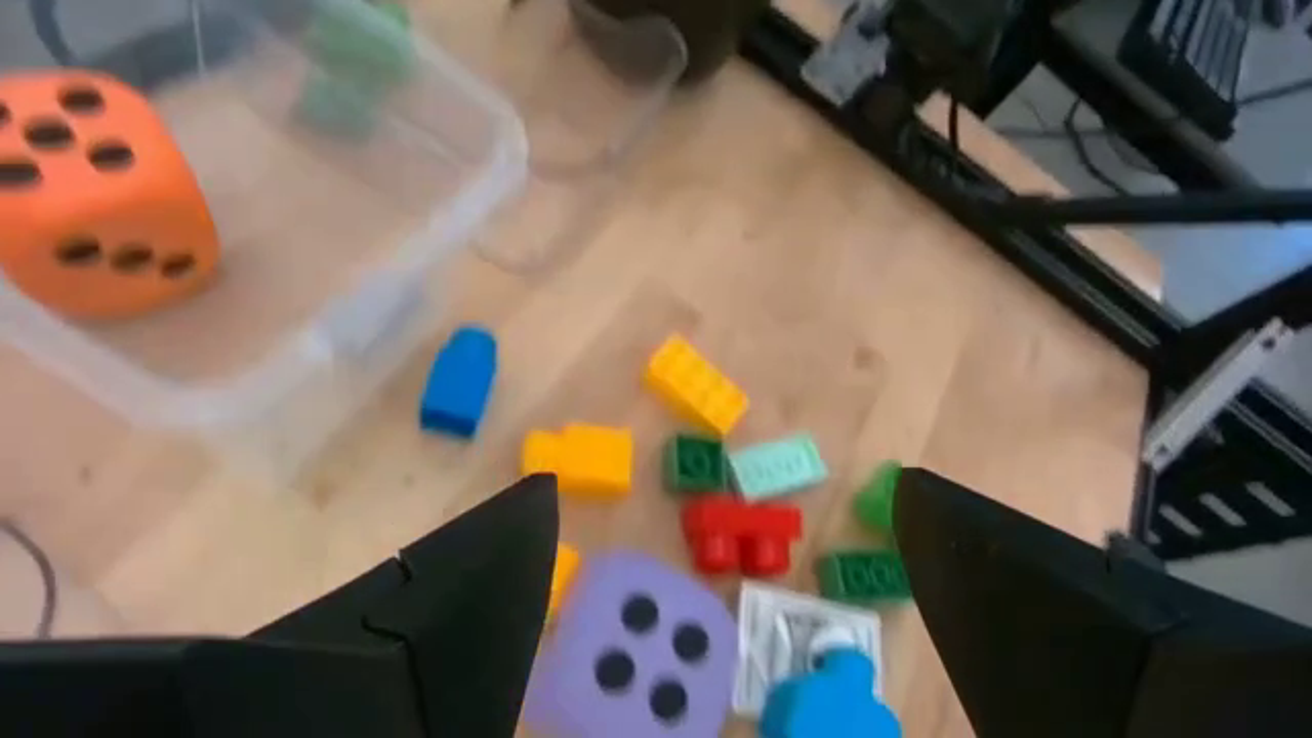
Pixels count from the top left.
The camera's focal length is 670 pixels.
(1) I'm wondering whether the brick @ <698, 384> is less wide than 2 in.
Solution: yes
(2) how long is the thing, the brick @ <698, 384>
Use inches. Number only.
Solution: 2.6
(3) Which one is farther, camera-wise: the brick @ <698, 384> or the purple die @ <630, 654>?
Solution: brick
